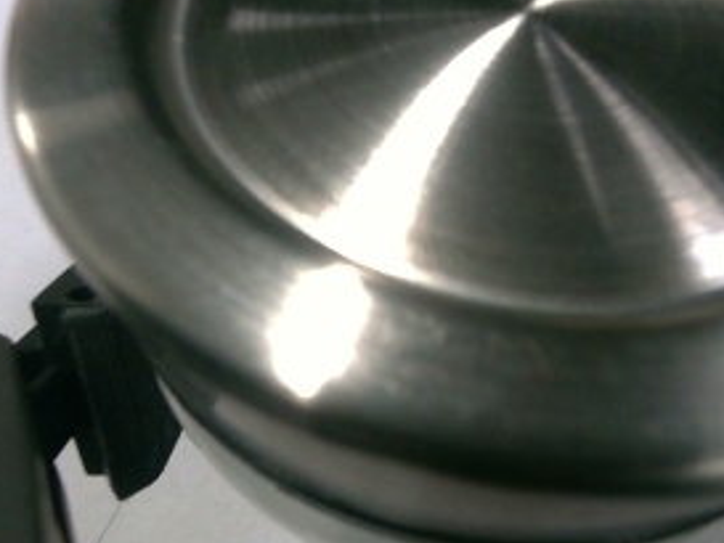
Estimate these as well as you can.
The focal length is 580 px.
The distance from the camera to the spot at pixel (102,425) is sixty-seven millimetres.
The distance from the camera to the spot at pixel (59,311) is sixty-five millimetres.
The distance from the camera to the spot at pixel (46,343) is sixty-seven millimetres.
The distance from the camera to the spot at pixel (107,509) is one hundred seventy-four millimetres.
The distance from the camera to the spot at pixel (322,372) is forty-six millimetres.
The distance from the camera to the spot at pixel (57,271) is two hundred fifteen millimetres.
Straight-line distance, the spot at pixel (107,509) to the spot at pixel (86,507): six millimetres.
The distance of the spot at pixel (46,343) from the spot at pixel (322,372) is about thirty-eight millimetres.
